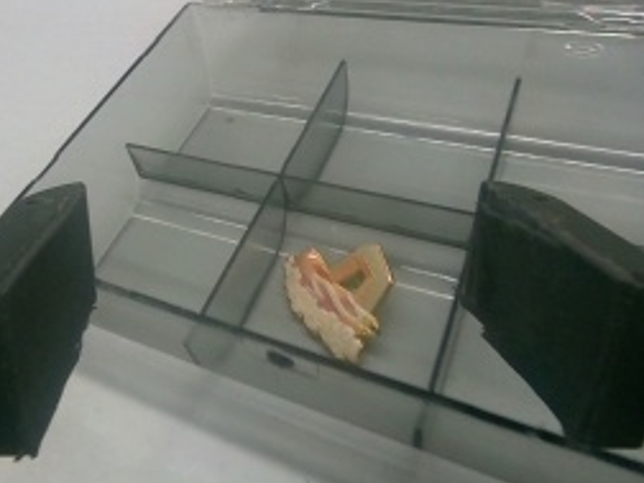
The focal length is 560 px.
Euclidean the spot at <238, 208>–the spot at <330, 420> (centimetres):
7.9
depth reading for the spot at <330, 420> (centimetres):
15.2
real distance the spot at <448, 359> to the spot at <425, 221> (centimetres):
3.9
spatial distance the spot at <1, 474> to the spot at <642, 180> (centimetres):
21.3
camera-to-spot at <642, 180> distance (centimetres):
18.9
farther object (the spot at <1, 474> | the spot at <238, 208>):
spot at <238, 208>
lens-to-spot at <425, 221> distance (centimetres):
16.6
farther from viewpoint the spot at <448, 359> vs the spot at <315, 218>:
spot at <315, 218>
